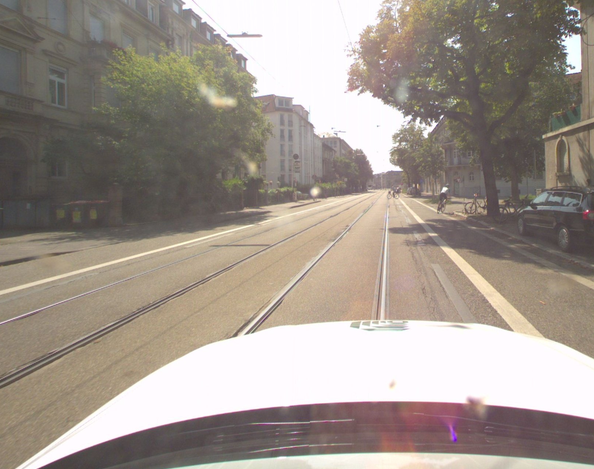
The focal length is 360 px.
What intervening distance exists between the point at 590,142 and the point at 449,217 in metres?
7.30

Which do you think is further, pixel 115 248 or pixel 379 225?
pixel 379 225

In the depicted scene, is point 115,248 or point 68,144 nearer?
point 115,248

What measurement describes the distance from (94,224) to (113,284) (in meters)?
10.6

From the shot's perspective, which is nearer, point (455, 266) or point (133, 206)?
point (455, 266)

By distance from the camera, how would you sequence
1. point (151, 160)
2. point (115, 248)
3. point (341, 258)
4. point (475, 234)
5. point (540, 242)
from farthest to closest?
point (151, 160), point (115, 248), point (475, 234), point (540, 242), point (341, 258)

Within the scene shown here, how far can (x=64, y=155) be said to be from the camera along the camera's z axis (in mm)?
18783

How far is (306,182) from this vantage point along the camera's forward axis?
73.6 meters

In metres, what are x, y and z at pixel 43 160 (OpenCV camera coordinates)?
(-10.75, -3.38, 18.08)

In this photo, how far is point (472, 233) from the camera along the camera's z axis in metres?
10.9

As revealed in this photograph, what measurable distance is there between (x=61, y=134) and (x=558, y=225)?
2338 cm

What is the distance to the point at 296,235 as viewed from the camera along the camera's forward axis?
483 inches

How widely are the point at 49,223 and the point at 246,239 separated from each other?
9061 mm

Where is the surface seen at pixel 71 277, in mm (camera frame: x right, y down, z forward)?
(-3852, 685, 7530)

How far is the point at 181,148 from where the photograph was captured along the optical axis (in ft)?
66.1

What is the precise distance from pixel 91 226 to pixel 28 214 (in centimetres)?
238

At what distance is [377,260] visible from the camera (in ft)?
24.2

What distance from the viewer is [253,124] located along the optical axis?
78.2 feet

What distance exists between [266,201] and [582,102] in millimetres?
25868

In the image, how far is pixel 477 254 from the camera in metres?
7.27

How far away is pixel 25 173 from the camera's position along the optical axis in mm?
20035

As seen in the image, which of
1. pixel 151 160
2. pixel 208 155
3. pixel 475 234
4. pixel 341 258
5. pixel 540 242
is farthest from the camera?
pixel 208 155

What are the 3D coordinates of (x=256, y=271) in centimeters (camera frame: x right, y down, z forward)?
(-65, 63, 689)
